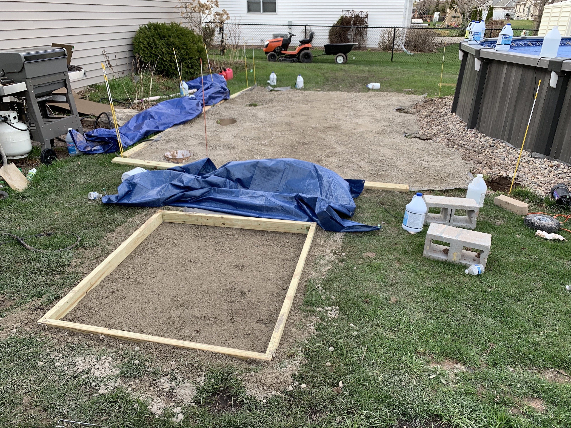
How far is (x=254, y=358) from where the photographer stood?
242 centimetres

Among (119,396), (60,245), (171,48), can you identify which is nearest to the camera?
(119,396)

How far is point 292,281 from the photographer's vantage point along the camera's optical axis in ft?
10.2

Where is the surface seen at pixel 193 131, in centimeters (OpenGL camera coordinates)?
(-169, 153, -723)

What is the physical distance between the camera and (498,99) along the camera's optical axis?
6.35m

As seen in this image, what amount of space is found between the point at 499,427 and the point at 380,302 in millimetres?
1095

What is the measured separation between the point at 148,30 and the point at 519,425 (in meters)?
11.9

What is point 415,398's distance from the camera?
7.18ft

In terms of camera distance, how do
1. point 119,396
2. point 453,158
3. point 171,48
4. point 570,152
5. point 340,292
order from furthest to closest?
point 171,48 > point 453,158 > point 570,152 > point 340,292 > point 119,396

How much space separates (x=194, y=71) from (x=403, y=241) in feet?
30.6

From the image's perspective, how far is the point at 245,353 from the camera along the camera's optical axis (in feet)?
7.99

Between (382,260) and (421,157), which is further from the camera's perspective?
(421,157)

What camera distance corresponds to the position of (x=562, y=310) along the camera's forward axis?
285 cm

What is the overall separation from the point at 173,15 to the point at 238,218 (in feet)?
38.1

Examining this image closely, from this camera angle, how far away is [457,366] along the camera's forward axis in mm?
2408

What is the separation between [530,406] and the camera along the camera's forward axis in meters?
2.15

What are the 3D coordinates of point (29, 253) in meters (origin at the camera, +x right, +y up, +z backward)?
(-2.30, -0.35, -3.52)

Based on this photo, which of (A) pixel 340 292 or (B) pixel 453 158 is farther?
(B) pixel 453 158

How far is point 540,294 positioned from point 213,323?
2.50m

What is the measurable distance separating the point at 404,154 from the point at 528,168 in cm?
168

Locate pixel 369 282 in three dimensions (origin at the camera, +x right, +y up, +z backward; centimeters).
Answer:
(69, -56, -321)

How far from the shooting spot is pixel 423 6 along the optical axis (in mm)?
39469

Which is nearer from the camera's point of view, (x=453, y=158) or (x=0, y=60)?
(x=0, y=60)
